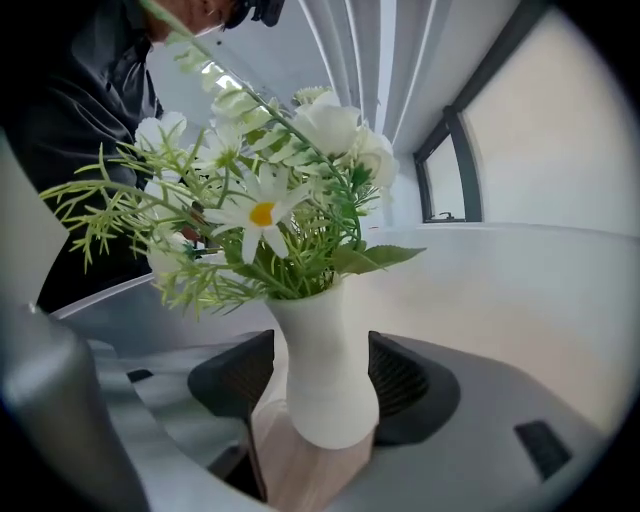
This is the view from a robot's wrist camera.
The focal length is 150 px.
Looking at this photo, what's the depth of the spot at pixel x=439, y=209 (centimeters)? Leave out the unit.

130.2

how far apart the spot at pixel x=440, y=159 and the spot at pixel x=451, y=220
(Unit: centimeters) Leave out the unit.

56.7

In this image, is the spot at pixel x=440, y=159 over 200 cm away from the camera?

no

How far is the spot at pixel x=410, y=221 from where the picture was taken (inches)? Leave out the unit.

65.0

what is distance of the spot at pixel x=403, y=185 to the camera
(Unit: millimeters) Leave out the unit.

1583

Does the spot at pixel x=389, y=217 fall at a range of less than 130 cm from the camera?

no

